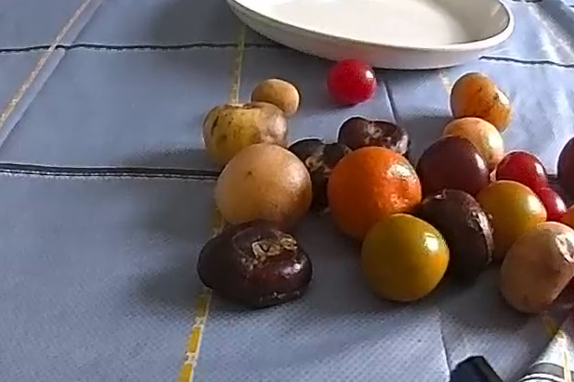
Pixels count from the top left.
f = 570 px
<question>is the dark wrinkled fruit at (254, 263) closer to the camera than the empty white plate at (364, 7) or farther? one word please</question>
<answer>Closer.</answer>
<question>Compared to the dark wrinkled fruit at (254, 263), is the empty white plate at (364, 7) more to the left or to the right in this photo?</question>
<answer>Right.</answer>
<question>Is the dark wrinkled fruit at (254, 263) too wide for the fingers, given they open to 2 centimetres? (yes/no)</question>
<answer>Yes.</answer>
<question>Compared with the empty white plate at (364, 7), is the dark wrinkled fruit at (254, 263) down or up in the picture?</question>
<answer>Down.</answer>
